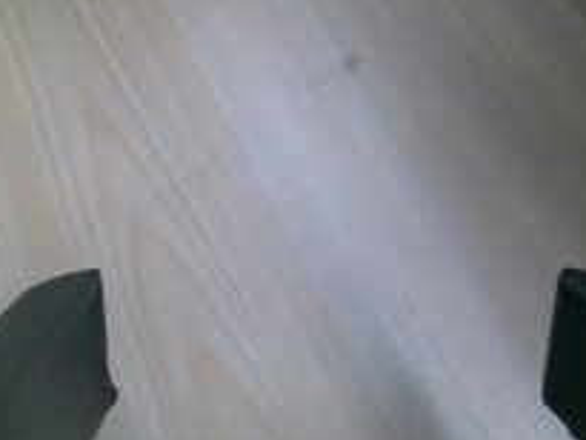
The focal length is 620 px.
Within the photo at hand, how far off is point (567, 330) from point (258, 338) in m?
0.091

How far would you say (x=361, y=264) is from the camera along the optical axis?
0.172m

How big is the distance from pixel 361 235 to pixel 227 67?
0.070m

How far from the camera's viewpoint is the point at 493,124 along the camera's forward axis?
18.4 centimetres

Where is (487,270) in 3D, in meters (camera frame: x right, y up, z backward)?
(0.052, -0.014, -0.169)

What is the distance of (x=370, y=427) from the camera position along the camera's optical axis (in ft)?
0.513

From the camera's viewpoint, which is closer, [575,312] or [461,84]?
[575,312]

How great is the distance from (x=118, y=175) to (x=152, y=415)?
72mm

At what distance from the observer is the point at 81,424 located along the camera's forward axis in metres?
0.084

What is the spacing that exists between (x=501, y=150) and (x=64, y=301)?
5.35 inches

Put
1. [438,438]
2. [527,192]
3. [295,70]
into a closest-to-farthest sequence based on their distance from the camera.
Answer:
1. [438,438]
2. [527,192]
3. [295,70]

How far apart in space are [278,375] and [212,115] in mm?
82

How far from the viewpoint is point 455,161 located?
18.1cm

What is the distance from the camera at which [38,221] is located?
0.605 feet

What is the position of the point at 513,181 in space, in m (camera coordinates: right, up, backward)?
(0.061, 0.010, -0.178)

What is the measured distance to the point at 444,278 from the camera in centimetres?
16.9

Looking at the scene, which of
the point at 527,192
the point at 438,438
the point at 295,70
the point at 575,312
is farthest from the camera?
the point at 295,70

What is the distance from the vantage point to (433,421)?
156 mm

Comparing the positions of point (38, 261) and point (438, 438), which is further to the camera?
point (38, 261)

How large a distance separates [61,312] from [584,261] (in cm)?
13.9

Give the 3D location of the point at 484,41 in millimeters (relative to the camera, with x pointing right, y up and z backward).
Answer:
(58, 54, -194)

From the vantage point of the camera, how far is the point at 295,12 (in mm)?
204
